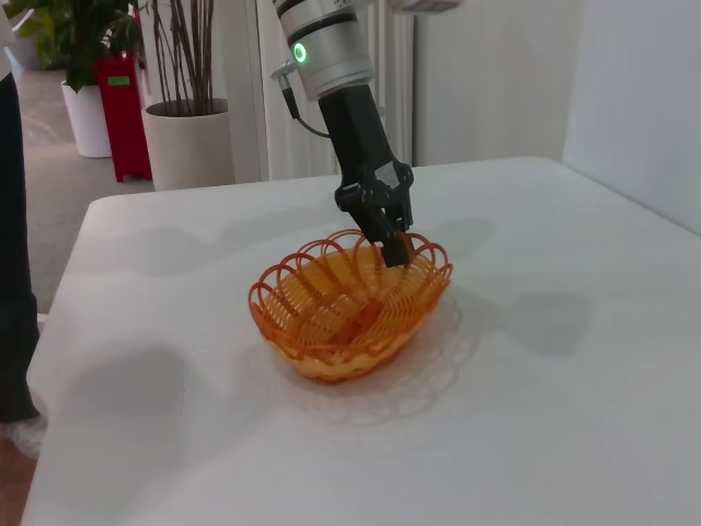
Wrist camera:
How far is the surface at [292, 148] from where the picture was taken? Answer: 1.9 metres
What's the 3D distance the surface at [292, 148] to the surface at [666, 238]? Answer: 1.4 metres
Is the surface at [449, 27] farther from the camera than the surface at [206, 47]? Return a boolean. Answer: False
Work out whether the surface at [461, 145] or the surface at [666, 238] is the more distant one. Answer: The surface at [461, 145]
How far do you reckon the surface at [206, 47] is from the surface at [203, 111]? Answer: 0.2 metres
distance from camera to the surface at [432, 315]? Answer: 0.5 metres
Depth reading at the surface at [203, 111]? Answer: 2.4 metres
